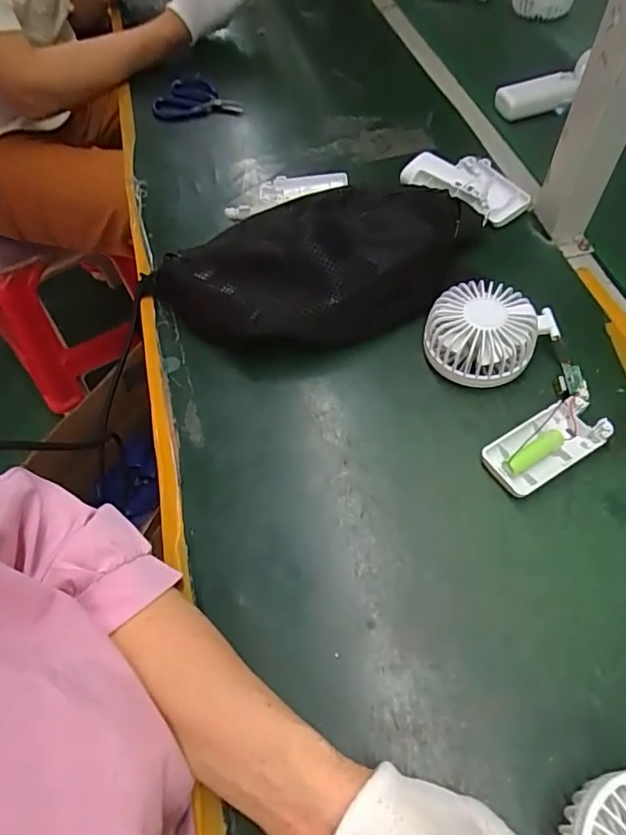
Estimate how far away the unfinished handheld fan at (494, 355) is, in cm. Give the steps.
Edges: (458, 284), (562, 472)
Actual span ≈ 16.9 cm
Span in the image = √((562 - 458)² + (472 - 284)²) = 215 px
Focal length ≈ 540 px
Distance from the camera = focal length · actual span / span in the image = 540 · 16.9 / 215 = 42.4 cm
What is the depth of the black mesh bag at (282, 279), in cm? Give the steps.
Edges: (142, 293), (460, 215)
Actual span ≈ 29.3 cm
Span in the image = √((460 - 142)² + (293 - 215)²) = 327 px
Distance from the camera = focal length · actual span / span in the image = 540 · 29.3 / 327 = 48.4 cm
